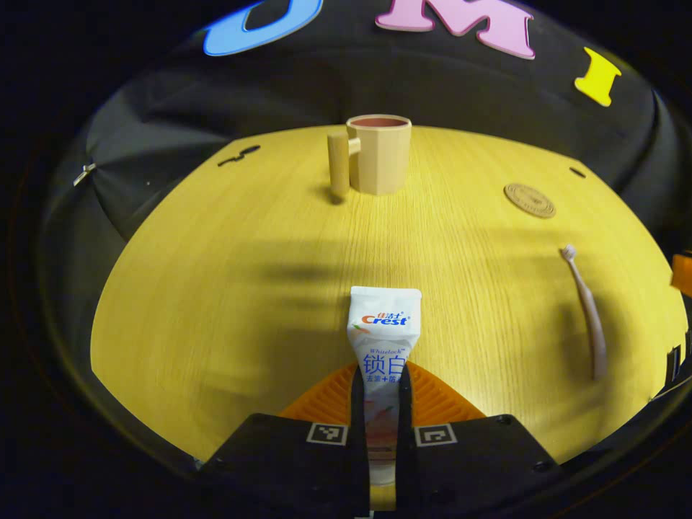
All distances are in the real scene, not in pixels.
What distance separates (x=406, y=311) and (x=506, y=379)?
113mm

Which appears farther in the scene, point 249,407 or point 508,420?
point 249,407

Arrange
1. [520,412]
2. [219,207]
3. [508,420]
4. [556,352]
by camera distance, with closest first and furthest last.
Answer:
[508,420] → [520,412] → [556,352] → [219,207]

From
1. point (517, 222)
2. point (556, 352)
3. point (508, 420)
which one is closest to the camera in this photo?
point (508, 420)

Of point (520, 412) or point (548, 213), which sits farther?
point (548, 213)

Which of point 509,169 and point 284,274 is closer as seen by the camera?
point 284,274

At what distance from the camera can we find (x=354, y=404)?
0.289ft

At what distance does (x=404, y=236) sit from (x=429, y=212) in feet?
0.18

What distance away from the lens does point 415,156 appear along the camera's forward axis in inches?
13.75

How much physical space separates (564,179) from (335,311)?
0.54 metres

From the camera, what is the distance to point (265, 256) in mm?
230

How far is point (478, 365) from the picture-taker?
0.14 meters

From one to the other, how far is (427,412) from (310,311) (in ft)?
0.43

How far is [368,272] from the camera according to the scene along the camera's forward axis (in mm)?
207

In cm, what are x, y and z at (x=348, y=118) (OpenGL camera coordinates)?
(-1.1, 38.3, -45.9)

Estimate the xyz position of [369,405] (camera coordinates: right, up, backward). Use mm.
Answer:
(9, -89, -101)

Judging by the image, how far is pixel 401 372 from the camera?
0.12m

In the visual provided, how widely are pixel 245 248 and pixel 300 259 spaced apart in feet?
0.23

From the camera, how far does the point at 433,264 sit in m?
0.20

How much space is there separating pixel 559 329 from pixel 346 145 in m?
0.30

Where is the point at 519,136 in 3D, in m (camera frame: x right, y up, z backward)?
(0.412, 0.363, -0.376)

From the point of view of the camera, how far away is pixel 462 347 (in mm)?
151

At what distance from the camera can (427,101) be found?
0.37 metres
